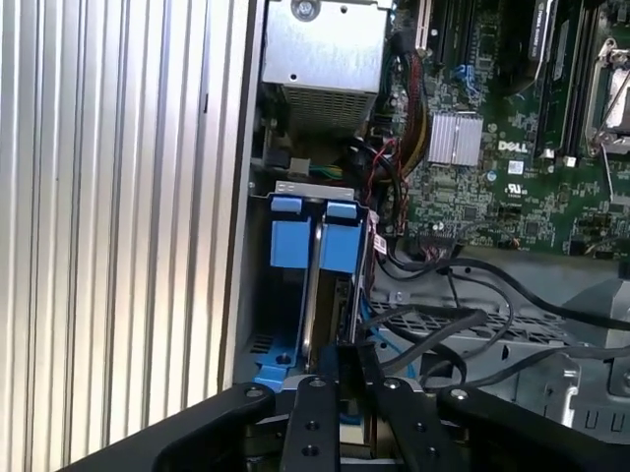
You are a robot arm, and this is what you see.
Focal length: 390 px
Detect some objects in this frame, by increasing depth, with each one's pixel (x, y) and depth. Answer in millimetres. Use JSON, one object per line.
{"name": "silver heat sink", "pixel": [324, 56], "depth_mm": 204}
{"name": "black cable", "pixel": [577, 352], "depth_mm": 245}
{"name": "black cable", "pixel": [385, 162], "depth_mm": 275}
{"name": "black cable", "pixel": [499, 334], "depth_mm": 282}
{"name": "blue cable", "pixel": [466, 74], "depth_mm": 339}
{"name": "silver heat sink", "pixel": [456, 138], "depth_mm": 343}
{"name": "green motherboard", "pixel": [553, 206], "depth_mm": 356}
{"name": "black cable", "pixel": [393, 242], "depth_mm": 361}

